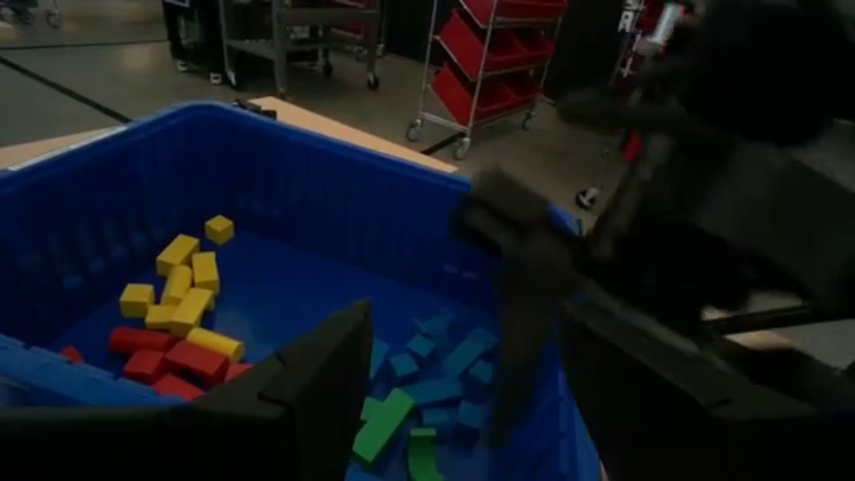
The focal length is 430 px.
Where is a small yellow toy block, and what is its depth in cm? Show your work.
Position in the image: (138, 294)
Edge pixels: (137, 283), (137, 317)
Size in pixels = 317 - 283 = 34 px
Physical size: about 4.2 cm
Distance from the camera = focal length * physical size / size in pixels = 430 * 4.2 / 34 = 53.1 cm
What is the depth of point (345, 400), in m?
0.083
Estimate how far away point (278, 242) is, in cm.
71.0
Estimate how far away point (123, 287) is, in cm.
56.6
